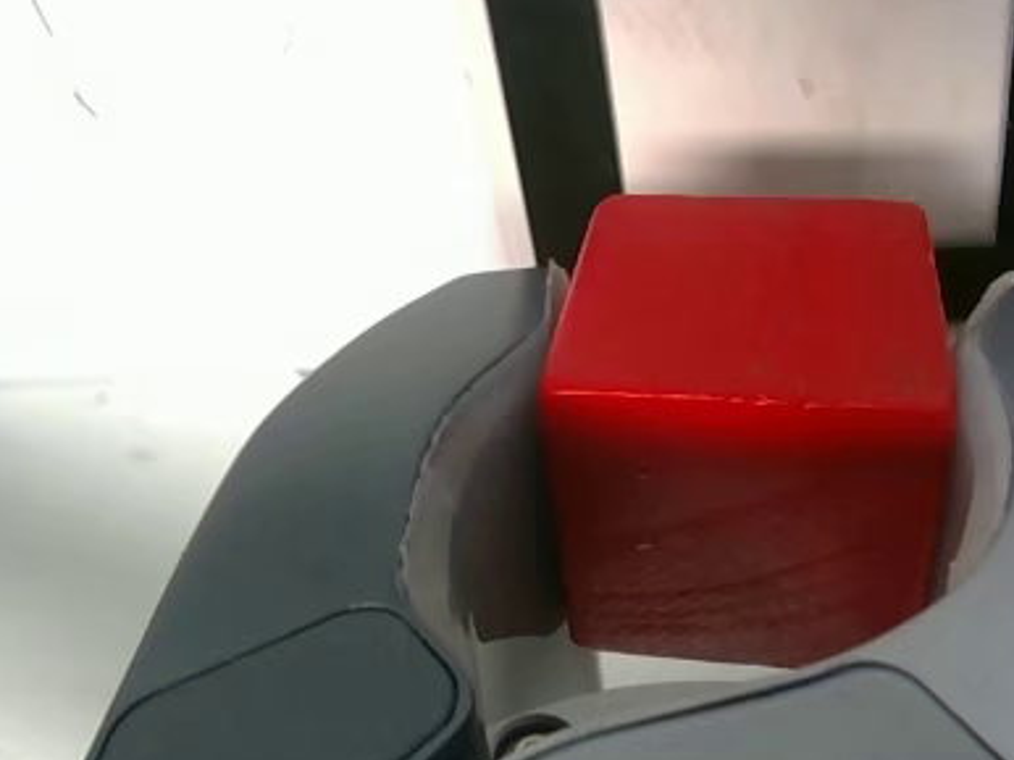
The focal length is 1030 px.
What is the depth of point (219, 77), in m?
0.18
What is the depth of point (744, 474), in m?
0.10
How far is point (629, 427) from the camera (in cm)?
10.0
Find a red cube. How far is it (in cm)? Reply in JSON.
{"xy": [749, 406], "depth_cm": 9.7}
